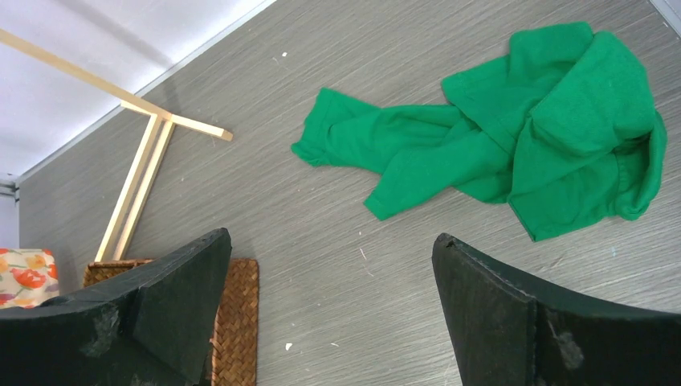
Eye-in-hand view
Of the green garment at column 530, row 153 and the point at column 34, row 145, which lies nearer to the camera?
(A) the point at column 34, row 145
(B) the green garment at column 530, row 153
B
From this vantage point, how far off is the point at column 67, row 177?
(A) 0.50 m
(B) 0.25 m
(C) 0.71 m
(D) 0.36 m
C
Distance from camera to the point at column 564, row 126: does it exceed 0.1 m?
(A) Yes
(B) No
A
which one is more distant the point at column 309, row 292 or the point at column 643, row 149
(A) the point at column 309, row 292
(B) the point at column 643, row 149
A
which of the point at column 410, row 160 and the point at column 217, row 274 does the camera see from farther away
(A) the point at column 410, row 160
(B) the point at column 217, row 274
A
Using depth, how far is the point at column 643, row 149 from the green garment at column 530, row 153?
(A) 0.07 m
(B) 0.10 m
B
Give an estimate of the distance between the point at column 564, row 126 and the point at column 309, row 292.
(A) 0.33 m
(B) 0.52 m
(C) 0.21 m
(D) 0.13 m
A
